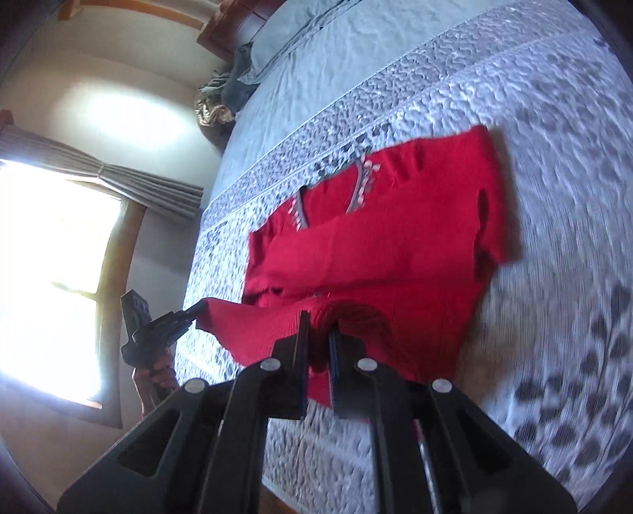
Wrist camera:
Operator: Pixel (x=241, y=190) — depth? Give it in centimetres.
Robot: 74.3 centimeters
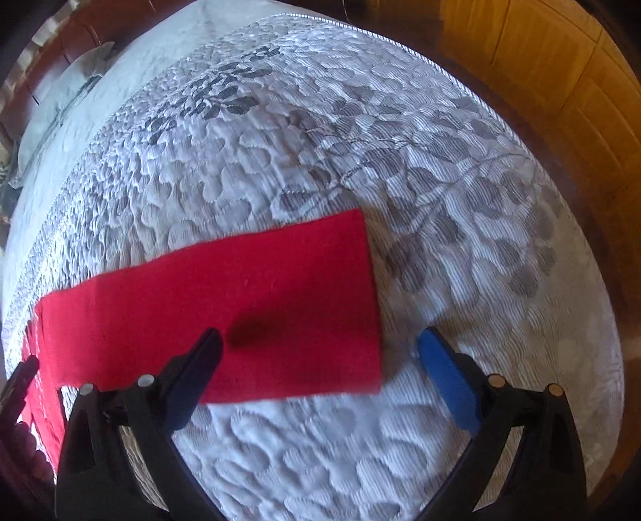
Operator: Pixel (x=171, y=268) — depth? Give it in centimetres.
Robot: 13.2 centimeters
